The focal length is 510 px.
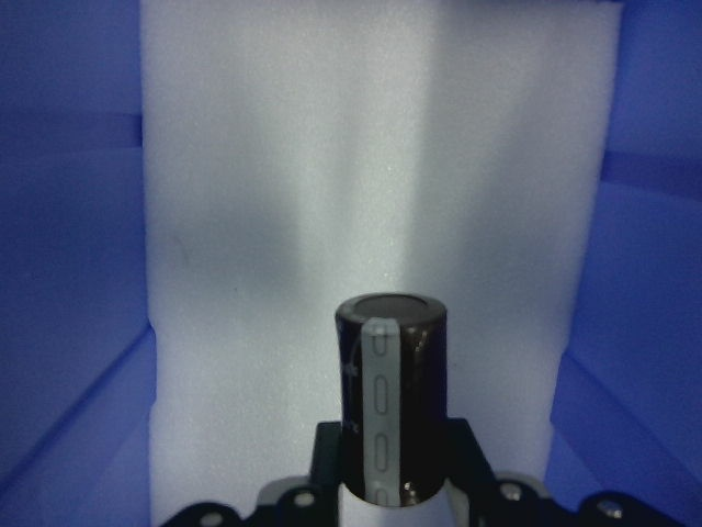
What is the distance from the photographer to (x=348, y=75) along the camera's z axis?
0.189 metres

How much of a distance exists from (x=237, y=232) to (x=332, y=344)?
6.1cm

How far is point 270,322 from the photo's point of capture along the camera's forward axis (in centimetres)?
21.1

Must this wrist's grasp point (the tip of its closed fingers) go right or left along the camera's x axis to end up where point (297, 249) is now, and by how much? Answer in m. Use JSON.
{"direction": "left", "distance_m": 0.035}

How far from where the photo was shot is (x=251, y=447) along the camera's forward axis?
0.226 meters

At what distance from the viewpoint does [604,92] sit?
0.192 meters

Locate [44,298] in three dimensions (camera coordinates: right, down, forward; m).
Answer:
(-0.083, 0.010, 0.134)

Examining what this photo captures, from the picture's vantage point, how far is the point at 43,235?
13.3cm

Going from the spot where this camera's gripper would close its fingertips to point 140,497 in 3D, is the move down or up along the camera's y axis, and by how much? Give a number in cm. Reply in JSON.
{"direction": "down", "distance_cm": 4.2}

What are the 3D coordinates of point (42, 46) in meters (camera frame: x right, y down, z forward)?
(-0.079, -0.054, 0.127)

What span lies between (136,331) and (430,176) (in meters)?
0.129

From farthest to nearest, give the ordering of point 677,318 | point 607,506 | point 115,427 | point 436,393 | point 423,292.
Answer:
1. point 423,292
2. point 115,427
3. point 677,318
4. point 436,393
5. point 607,506

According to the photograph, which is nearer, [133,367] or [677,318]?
[677,318]

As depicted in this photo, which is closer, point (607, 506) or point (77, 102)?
point (607, 506)

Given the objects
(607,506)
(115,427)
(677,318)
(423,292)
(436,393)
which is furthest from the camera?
(423,292)

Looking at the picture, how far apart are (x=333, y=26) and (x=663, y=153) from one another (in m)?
0.121

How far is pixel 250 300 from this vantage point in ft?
0.685

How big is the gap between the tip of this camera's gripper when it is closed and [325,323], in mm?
67

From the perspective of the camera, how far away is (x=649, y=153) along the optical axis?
0.562 feet

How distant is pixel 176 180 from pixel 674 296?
0.178m

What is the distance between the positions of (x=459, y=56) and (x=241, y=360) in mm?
149

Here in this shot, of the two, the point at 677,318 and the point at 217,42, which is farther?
the point at 217,42

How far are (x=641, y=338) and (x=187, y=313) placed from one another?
0.560 feet

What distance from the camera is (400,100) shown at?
0.192 m

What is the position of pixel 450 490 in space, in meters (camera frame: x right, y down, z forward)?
(0.022, 0.054, 0.118)

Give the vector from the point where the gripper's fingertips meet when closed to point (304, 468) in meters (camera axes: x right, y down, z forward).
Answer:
(-0.035, 0.034, 0.071)

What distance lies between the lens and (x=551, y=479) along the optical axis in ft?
0.750
